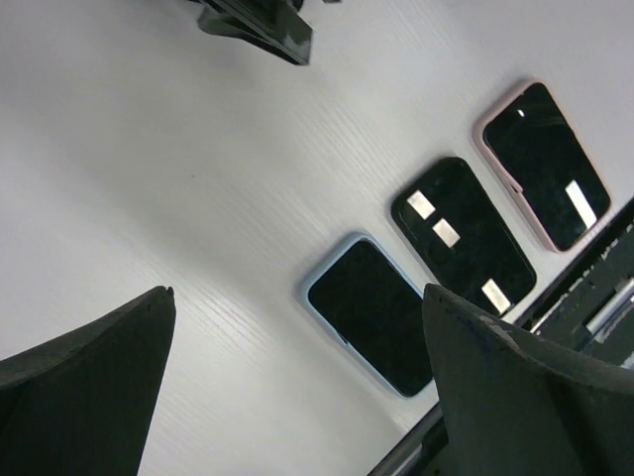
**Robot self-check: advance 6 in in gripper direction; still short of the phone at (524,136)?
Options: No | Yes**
Yes

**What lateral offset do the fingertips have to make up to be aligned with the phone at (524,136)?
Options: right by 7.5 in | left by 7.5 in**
right by 7.5 in

